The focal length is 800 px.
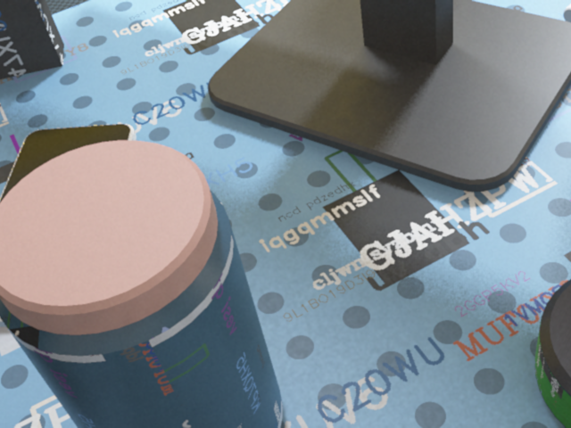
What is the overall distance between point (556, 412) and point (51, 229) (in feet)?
0.747

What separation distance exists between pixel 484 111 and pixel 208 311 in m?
0.276

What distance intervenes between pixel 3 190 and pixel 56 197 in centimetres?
25.4

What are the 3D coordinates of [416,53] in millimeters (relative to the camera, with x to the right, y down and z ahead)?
(87, -107, 527)

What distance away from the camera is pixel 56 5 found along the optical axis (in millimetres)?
1966

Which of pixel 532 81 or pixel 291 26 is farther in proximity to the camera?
pixel 291 26

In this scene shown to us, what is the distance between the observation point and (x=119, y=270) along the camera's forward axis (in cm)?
25.7

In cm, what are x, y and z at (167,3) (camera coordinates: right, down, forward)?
(-9.4, -16.9, 64.3)

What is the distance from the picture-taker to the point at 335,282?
427 mm

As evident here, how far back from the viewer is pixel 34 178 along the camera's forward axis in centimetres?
29.3

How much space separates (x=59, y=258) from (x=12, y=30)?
0.363 meters

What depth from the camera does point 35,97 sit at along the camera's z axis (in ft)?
1.907

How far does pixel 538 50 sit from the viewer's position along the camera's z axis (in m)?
0.519

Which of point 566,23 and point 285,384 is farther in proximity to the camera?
point 566,23

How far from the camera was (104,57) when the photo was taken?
1.979ft

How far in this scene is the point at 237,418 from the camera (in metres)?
0.321

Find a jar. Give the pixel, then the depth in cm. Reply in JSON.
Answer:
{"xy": [131, 292], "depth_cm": 25.1}
